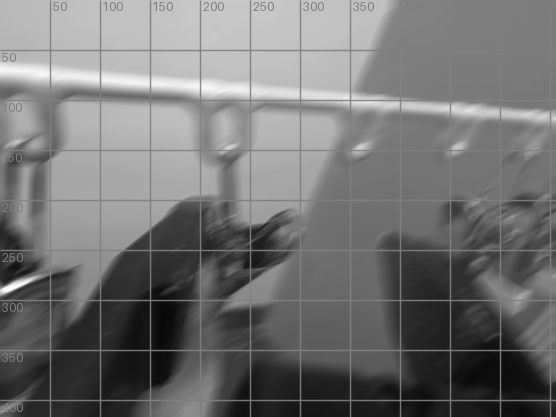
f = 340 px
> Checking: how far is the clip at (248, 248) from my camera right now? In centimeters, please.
10.2 cm
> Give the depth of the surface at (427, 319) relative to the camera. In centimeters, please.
7.7 cm
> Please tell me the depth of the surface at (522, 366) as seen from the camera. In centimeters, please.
5.9 cm
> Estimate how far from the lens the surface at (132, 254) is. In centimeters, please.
7.0 cm
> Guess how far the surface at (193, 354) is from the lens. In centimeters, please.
9.5 cm
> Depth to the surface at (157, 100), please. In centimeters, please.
8.2 cm
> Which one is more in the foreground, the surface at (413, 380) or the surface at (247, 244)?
The surface at (413, 380)
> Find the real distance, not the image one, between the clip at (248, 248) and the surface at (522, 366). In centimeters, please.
6.9 cm
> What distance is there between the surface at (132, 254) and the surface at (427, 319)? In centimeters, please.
6.7 cm
